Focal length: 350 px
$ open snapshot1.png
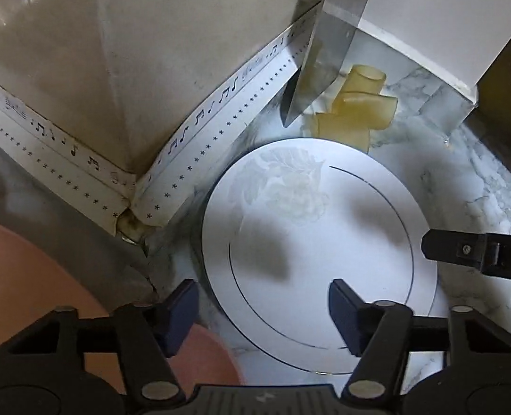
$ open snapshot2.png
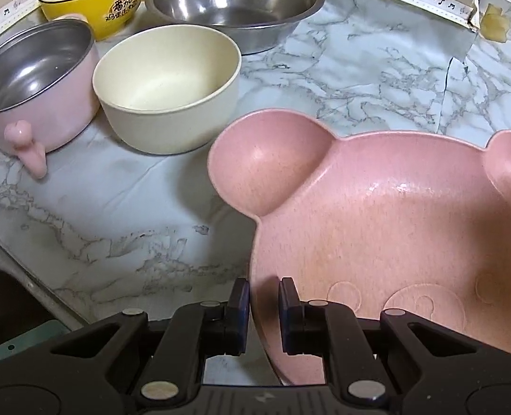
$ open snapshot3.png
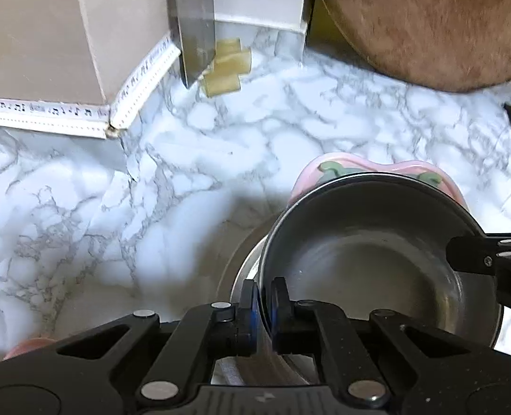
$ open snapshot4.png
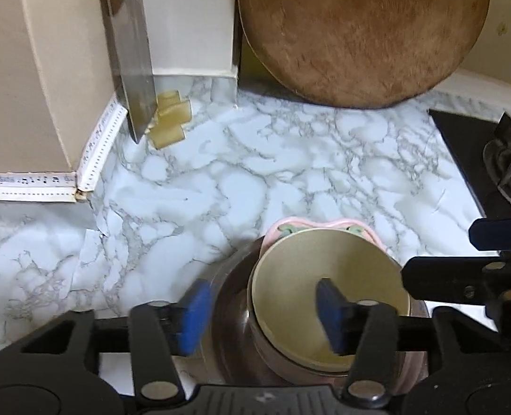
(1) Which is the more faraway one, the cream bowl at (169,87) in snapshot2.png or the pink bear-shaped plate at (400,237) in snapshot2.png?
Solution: The cream bowl
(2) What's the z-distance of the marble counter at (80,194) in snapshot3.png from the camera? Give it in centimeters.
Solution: Around 32.1 cm
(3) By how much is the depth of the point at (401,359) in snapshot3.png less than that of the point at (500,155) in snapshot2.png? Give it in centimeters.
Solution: 12.3 cm
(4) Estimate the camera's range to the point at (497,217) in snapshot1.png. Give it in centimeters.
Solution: Around 26.9 cm
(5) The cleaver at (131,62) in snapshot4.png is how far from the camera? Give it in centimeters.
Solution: Around 39.5 cm
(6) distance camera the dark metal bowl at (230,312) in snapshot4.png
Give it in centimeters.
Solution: Around 28.3 cm
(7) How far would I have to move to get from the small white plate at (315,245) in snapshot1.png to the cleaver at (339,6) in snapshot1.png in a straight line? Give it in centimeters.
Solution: Around 15.6 cm
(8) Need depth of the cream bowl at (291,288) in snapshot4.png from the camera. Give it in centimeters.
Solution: Around 26.7 cm
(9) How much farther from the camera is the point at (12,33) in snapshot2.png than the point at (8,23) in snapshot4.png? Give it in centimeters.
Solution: 12.2 cm
